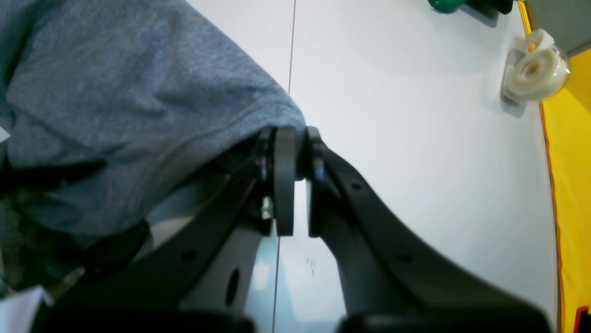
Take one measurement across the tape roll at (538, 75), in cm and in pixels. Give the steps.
True size ≈ 5.9 cm
Opposite edges: (520, 60), (565, 83)
Size in pixels = √((565 - 520)² + (83 - 60)²) = 51 px
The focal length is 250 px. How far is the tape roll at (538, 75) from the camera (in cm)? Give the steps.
Depth = focal length · true size / size in pixels = 250 · 5.9 / 51 = 28.9 cm
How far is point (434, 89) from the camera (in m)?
0.319
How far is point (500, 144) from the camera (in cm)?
32.9
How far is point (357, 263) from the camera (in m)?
0.068
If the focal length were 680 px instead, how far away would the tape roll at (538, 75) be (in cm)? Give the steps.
Depth = focal length · true size / size in pixels = 680 · 5.9 / 51 = 78.7 cm
